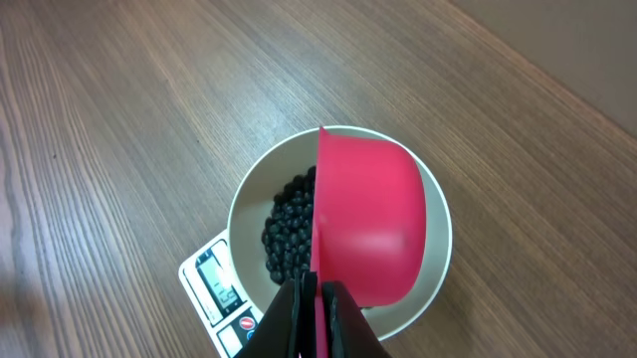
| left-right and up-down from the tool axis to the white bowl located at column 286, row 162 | left by 2.7 cm, then down by 3.6 cm |
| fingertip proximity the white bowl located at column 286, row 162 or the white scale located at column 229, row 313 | white bowl |
